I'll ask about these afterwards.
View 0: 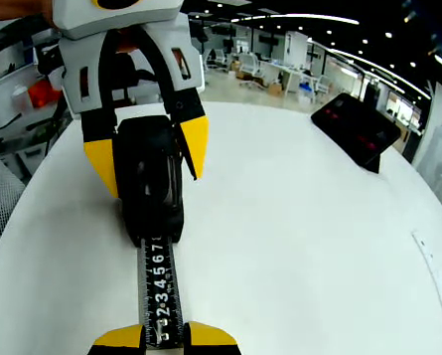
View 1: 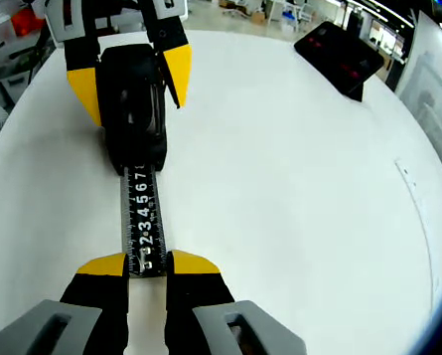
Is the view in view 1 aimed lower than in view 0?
yes

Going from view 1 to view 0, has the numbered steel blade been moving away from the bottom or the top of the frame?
the top

